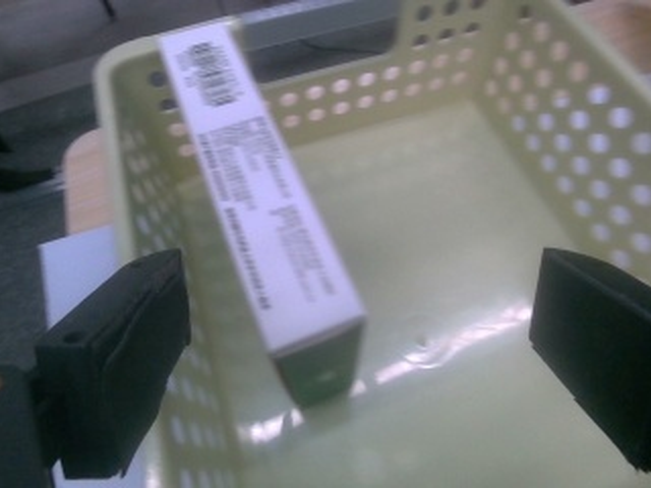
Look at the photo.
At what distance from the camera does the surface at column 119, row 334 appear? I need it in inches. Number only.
2.7
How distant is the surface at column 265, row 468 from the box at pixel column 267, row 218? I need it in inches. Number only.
4.5
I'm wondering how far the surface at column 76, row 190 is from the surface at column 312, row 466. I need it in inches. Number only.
8.1
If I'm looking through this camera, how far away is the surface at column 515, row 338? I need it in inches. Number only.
8.2
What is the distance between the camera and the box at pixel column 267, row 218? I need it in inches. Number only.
5.3
